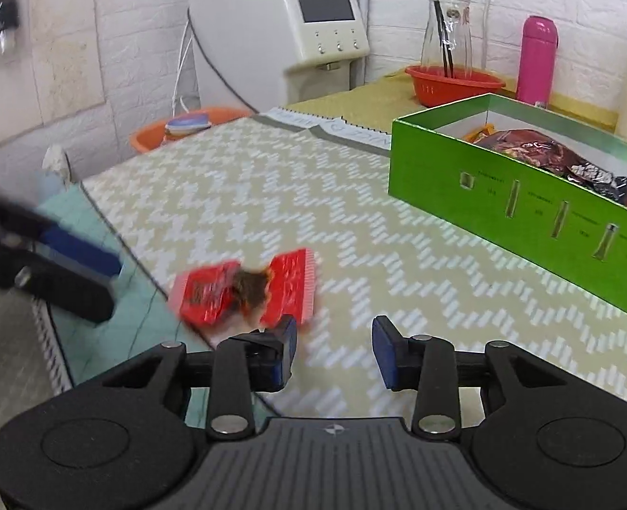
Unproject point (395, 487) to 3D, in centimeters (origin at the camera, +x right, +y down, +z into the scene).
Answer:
(1.1, 3.5, 4.3)

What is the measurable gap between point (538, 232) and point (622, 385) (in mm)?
118

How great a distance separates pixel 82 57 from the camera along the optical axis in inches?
26.70

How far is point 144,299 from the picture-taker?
21.3 cm

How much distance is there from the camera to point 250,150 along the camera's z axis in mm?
402

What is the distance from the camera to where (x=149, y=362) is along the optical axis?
0.080 m

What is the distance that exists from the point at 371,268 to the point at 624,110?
1.690ft

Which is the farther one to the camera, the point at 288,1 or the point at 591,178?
the point at 288,1

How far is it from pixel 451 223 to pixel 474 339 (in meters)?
0.114

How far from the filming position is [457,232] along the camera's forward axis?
25.2 cm

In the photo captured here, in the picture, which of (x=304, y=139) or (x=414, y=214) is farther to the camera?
(x=304, y=139)

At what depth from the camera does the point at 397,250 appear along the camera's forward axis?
0.239 meters

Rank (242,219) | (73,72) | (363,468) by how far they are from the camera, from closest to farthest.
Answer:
1. (363,468)
2. (242,219)
3. (73,72)

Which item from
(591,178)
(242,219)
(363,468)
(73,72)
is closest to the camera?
(363,468)

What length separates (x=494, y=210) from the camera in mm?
225

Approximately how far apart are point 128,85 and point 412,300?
988mm

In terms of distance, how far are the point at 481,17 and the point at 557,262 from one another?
58.2 centimetres

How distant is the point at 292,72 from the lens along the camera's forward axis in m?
0.651

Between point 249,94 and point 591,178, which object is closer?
point 591,178

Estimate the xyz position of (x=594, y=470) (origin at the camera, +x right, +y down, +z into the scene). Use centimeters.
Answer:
(4.4, 3.6, 3.5)

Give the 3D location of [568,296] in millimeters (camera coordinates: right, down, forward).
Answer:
(167, 30, 189)

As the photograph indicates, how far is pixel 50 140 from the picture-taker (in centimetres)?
72.0

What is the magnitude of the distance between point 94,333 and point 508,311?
25.5cm
